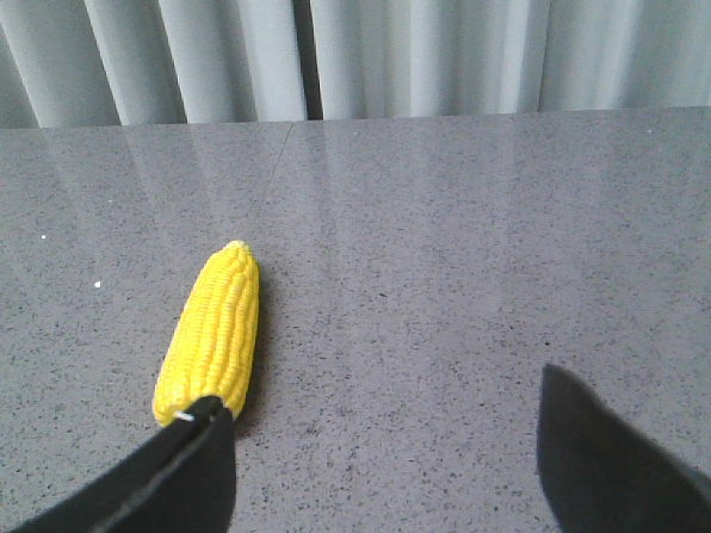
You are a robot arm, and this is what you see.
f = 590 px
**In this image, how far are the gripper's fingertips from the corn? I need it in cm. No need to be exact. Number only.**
26

